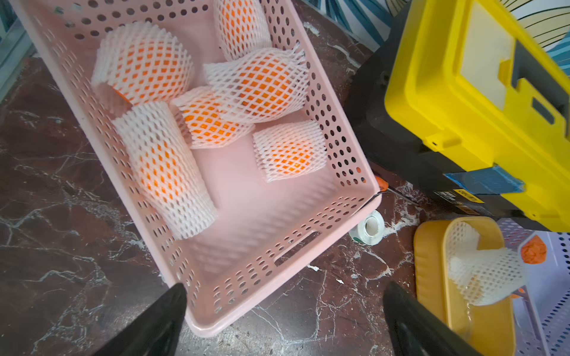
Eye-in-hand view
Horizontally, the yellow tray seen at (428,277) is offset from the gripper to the right.
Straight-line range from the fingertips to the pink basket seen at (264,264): 15.4 cm.
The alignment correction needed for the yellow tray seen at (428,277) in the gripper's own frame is 24.7 cm right and 20.9 cm down.
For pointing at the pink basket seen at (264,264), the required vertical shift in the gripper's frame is down.
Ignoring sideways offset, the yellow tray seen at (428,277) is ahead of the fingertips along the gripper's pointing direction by 17.0 cm.
